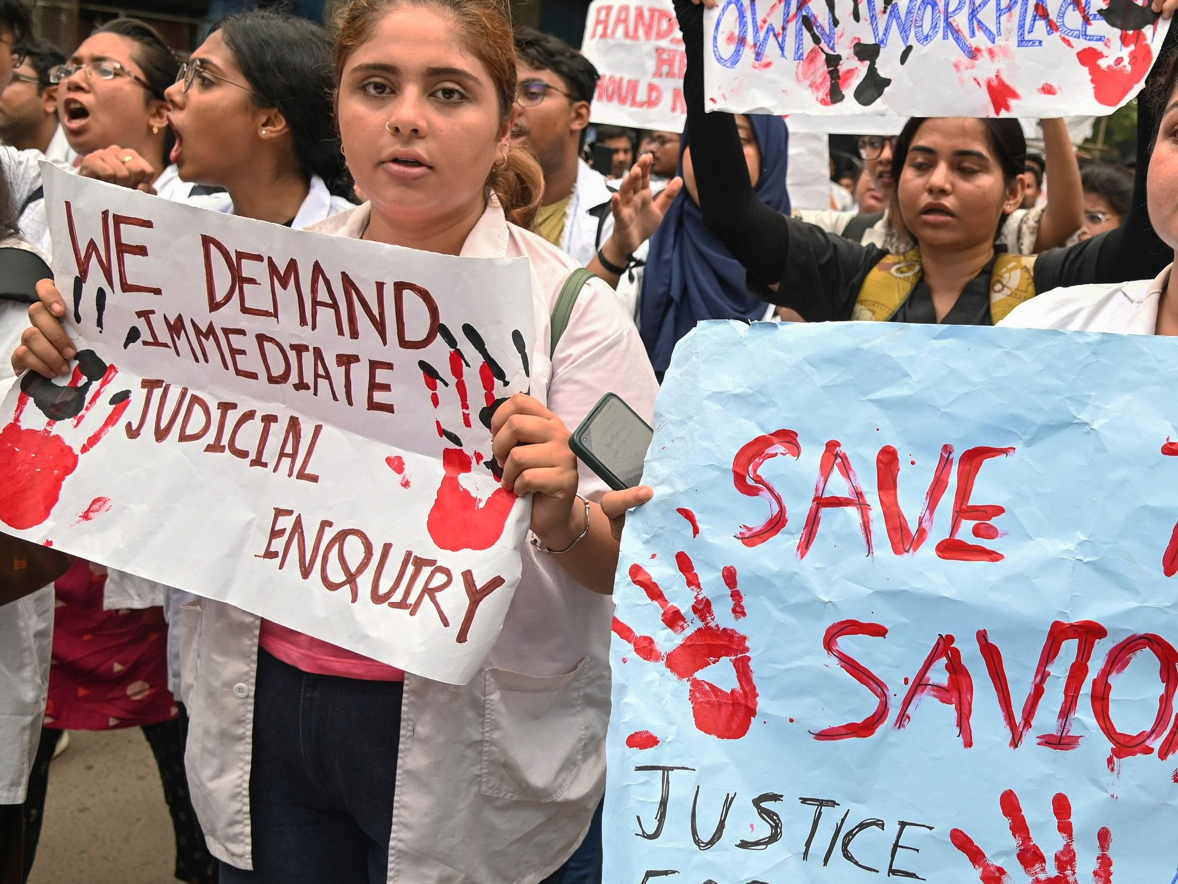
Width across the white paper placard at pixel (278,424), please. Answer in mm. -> Around 428 millimeters across.
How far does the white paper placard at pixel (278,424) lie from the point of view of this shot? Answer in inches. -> Maybe 55.6 inches.
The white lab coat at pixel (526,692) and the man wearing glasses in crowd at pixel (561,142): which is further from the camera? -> The farther one is the man wearing glasses in crowd.
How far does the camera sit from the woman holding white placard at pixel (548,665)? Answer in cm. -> About 143.6 centimeters.
